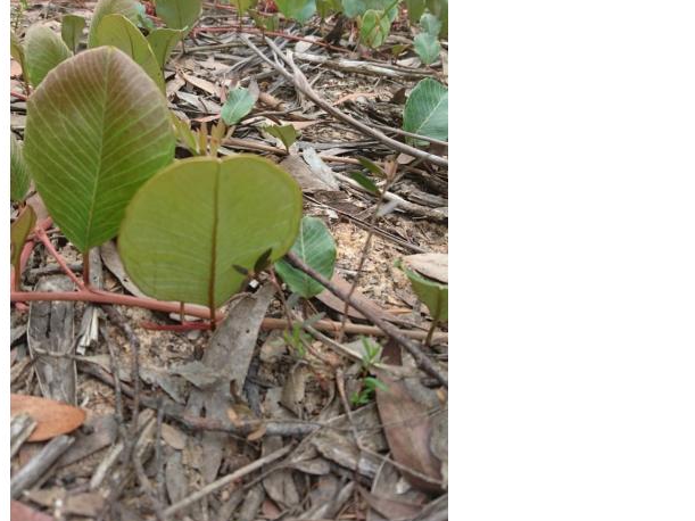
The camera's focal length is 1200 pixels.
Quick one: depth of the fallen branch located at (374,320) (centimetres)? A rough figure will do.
59 cm.
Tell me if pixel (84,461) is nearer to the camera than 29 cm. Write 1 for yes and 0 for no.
0
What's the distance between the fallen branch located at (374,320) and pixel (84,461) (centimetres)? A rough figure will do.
Around 16 cm, point to point.
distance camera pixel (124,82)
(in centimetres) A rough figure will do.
53 cm.
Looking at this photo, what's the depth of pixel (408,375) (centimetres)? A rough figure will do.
Estimated at 57 cm.
